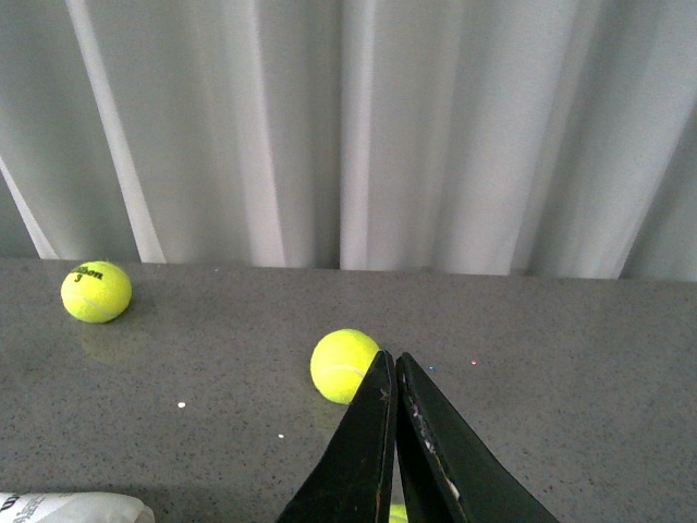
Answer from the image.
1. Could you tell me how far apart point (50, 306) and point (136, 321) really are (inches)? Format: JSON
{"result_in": 4.7}
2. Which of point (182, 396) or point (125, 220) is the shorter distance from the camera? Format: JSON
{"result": "point (182, 396)"}
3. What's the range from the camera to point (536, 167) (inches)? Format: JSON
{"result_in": 20.4}
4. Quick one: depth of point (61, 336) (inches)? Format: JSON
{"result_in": 18.9}
